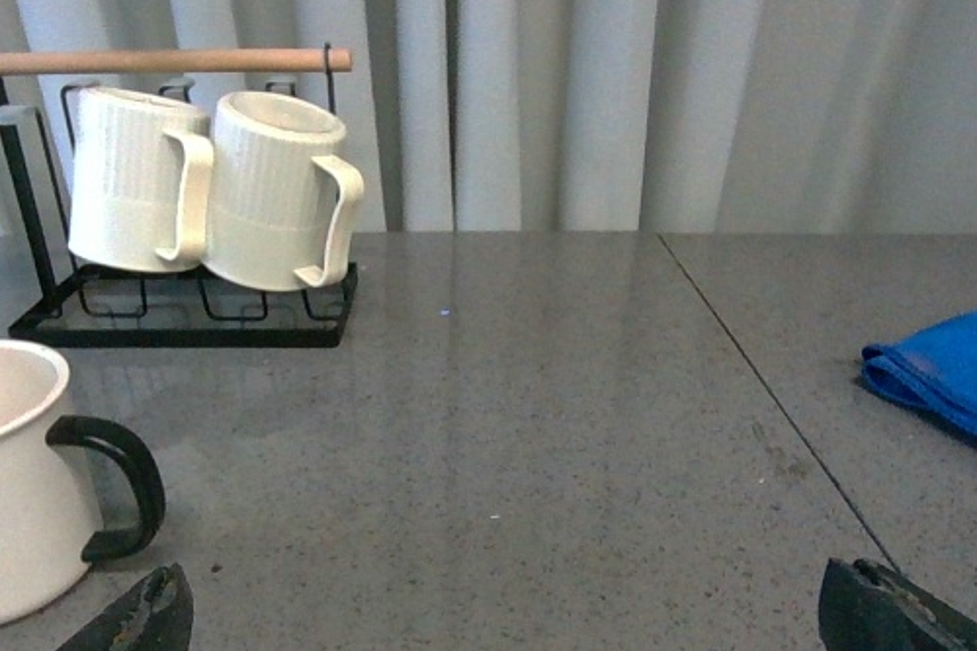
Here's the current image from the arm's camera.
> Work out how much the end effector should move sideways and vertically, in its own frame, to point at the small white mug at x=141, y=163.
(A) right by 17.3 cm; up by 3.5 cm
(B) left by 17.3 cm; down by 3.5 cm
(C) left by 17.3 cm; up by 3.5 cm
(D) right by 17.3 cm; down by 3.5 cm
B
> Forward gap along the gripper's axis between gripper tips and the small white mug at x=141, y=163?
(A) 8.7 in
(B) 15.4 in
B
